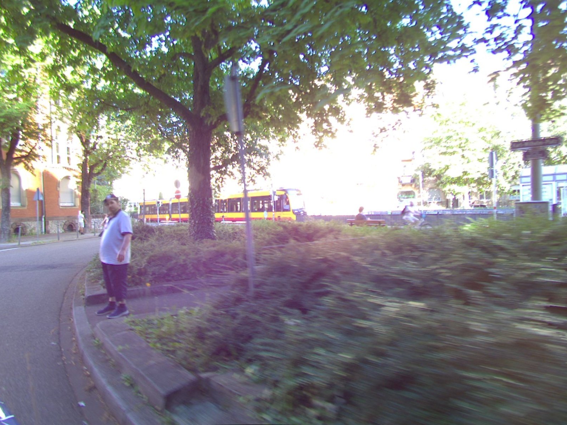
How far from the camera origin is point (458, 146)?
135 feet

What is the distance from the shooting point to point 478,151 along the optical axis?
3743cm

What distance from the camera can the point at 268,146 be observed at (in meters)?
20.8

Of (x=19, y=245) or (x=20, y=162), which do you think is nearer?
(x=19, y=245)

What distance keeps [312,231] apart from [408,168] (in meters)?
49.5

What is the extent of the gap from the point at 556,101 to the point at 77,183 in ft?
102

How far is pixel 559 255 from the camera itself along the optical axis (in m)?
2.88

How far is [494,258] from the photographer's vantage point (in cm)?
280

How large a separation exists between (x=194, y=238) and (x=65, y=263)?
198 inches

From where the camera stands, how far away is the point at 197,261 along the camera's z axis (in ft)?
21.1

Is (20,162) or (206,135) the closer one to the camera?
(206,135)

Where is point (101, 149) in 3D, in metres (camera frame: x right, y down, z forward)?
(-13.34, -4.49, 24.97)

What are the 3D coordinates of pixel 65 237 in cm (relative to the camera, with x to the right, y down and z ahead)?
(-1517, 170, 2354)

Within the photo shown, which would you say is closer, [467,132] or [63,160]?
[63,160]

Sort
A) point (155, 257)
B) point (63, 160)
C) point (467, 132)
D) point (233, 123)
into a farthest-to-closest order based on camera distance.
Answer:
point (467, 132), point (63, 160), point (155, 257), point (233, 123)

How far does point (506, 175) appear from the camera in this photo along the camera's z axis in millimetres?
36518

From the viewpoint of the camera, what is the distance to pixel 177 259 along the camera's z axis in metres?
6.47

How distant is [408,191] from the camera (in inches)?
2194

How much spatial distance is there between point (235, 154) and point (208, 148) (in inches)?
373

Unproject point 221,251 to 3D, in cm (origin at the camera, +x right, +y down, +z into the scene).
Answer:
(-127, 78, 709)

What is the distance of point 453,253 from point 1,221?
23.6 metres

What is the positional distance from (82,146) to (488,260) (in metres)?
27.2

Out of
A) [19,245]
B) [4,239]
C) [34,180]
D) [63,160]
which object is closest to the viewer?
[19,245]
